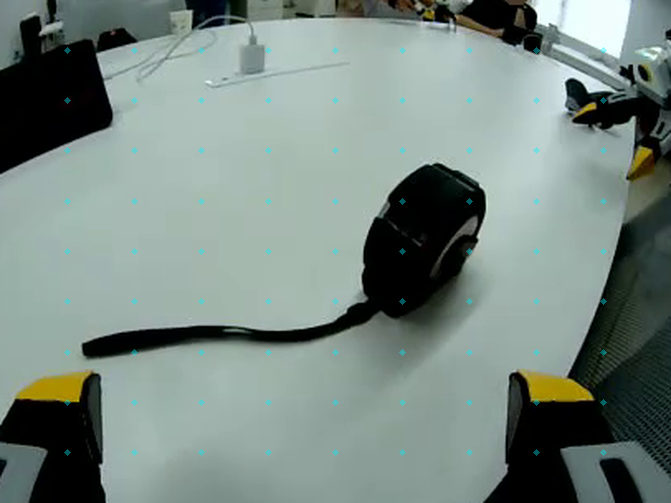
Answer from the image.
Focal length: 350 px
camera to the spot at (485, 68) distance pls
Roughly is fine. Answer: 83cm
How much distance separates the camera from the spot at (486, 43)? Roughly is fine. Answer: 127cm
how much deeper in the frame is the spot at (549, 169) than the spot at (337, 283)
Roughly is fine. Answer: 17cm
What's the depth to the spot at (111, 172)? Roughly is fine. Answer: 31cm
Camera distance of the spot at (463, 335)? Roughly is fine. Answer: 22cm
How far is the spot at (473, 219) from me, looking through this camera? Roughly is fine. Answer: 19cm
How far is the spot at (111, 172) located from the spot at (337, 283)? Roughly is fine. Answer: 27cm
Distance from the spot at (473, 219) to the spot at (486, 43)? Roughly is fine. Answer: 153cm
